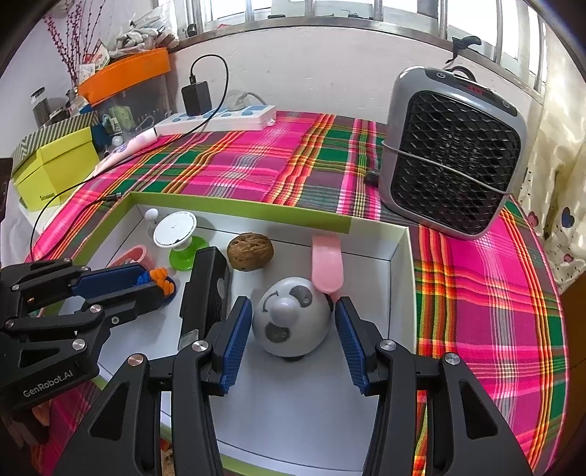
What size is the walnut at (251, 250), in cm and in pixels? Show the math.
True size ≈ 2.9 cm
Endpoints: (228, 258), (271, 244)
Apparent size = √((271 − 228)² + (258 − 244)²) = 45 px
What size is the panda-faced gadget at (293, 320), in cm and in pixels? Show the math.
True size ≈ 3.9 cm
Endpoints: (263, 295), (320, 343)
Apparent size = √((320 − 263)² + (343 − 295)²) = 75 px
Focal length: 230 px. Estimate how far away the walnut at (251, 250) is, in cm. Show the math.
Distance from the camera = focal length × true size / apparent size = 230 × 2.9 / 45 = 14.8 cm
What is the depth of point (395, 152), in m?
0.144
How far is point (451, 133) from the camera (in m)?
0.109
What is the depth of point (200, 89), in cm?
31.8
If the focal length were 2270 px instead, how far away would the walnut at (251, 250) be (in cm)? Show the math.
Distance from the camera = focal length × true size / apparent size = 2270 × 2.9 / 45 = 146.3 cm
